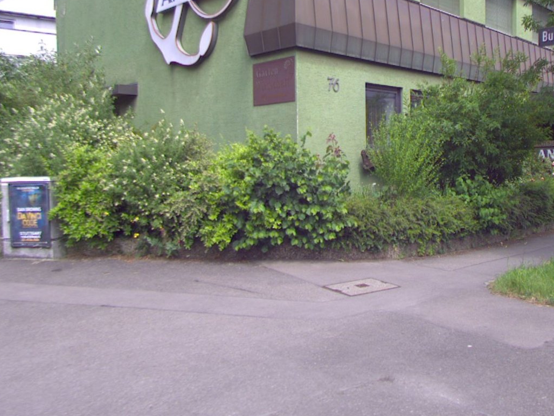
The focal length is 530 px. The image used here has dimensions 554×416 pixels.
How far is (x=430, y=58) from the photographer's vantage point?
12344 millimetres

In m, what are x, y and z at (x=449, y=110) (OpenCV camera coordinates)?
(3.18, -1.73, 9.57)

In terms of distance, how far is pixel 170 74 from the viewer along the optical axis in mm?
12865

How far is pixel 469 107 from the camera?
864 cm

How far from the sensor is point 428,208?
811cm

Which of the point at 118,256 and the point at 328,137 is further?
the point at 328,137

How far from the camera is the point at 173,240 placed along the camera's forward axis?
769 cm

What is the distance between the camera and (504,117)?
953 centimetres

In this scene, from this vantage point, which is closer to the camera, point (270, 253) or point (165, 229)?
point (165, 229)

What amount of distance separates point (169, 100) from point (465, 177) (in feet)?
23.7

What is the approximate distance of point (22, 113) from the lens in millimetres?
8826

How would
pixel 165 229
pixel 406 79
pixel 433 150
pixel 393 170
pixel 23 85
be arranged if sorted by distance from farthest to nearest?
pixel 406 79 → pixel 23 85 → pixel 433 150 → pixel 393 170 → pixel 165 229

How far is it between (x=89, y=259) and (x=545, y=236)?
8354 millimetres

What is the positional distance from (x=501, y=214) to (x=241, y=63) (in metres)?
5.77

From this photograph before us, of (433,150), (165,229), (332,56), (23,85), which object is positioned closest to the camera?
(165,229)

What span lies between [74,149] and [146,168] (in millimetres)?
1170

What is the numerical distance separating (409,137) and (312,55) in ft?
8.25

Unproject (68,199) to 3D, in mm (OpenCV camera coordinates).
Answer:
(-2915, -123, 7767)

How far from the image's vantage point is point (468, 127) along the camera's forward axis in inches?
348

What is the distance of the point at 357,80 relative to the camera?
35.5ft

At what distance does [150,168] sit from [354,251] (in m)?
3.11

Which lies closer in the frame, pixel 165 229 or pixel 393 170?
pixel 165 229

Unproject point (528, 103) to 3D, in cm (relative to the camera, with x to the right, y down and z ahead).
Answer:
(458, -181, 933)
